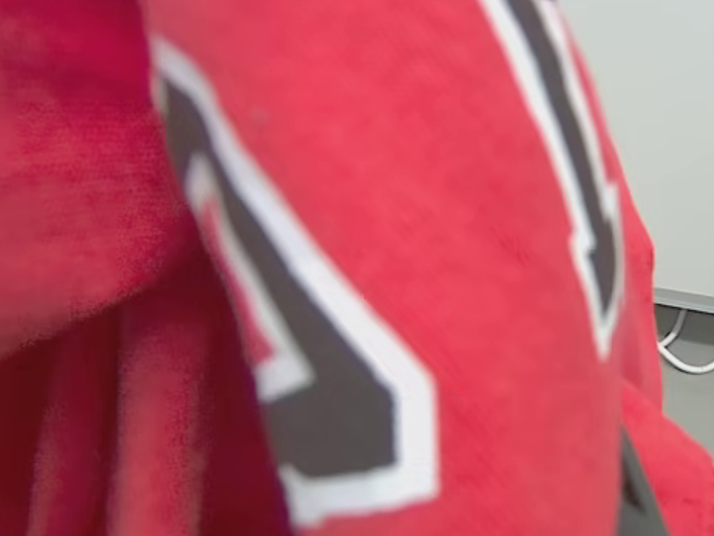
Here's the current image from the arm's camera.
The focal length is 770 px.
### How much distance separates the camera from pixel (711, 233)?
[1] 316 millimeters
[2] 664 millimeters
[3] 1396 millimeters
2

### Let me know the depth of pixel (682, 195).
[1] 179 millimeters
[2] 344 millimeters
[3] 93 millimeters
[4] 660 millimeters
4

### What is the depth value of pixel (632, 33)?
[1] 610 millimeters
[2] 415 millimeters
[3] 896 millimeters
1

### Camera-to-pixel (668, 154) range?
[1] 229 millimeters
[2] 385 millimeters
[3] 647 millimeters
[4] 1087 millimeters
3

